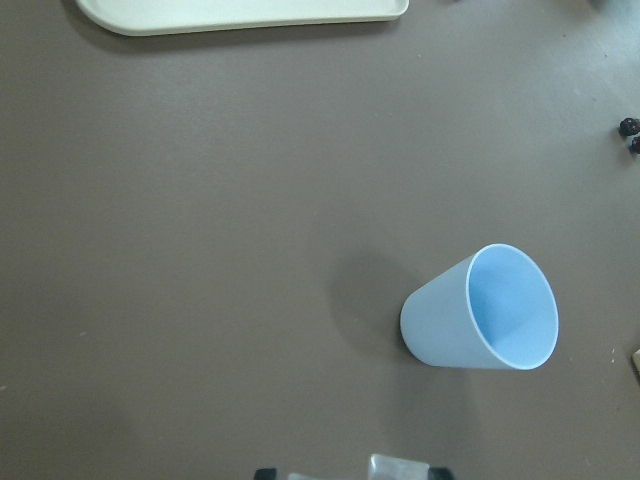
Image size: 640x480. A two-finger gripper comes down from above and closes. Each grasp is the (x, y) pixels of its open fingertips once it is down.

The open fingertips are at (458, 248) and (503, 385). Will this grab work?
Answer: Yes

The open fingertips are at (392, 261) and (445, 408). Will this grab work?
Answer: No

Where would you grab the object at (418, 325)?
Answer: [[457, 247], [507, 385]]

